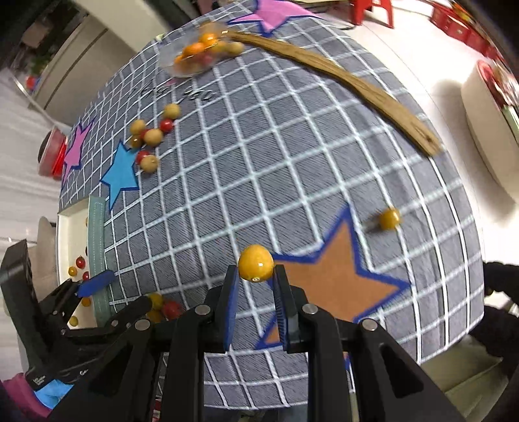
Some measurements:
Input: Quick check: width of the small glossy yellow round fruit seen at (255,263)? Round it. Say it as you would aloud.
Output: two centimetres
